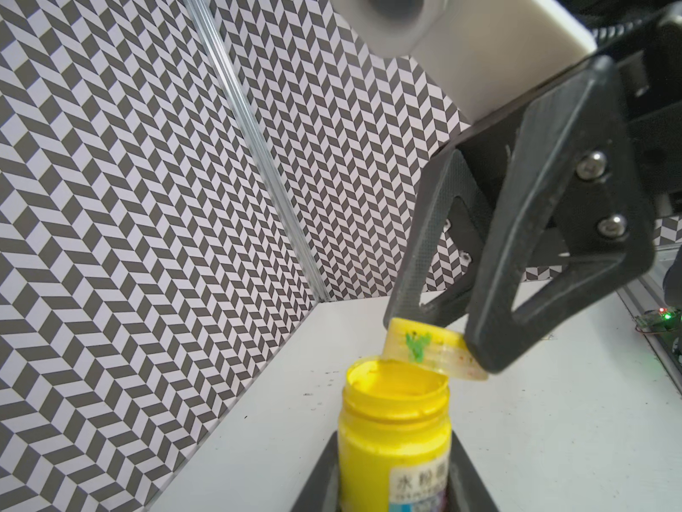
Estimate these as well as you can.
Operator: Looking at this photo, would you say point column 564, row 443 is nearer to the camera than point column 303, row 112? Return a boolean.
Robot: True
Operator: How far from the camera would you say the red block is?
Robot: Not visible
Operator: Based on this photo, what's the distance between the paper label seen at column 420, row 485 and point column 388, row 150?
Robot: ~647 mm
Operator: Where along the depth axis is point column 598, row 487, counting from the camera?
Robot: ~238 mm
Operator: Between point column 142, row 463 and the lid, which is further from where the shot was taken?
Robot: Point column 142, row 463
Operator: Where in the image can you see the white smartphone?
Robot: Not in the image
